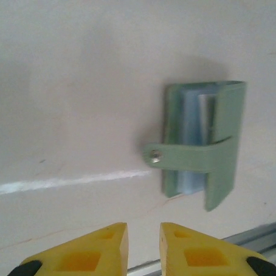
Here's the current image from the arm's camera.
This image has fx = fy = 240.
The lateral move that lines the hand up with the card holder at (219, 146) is 5.9 centimetres to the right.
Measured along the approach axis, the fingertips are short of the card holder at (219, 146) by 9.8 centimetres.
